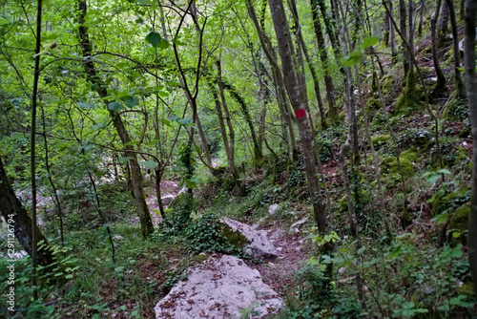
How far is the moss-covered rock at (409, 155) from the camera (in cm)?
485.5
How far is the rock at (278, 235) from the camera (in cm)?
579.1
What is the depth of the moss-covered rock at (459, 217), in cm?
273.5
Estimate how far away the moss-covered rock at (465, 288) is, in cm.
204.9
